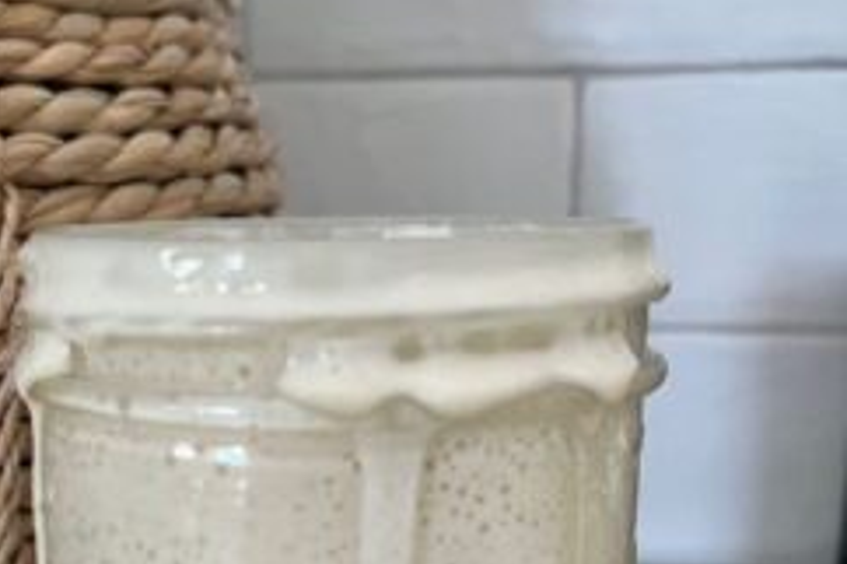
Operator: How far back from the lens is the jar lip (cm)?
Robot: 34.7 centimetres.
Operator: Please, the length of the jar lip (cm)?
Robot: 8.2 centimetres.
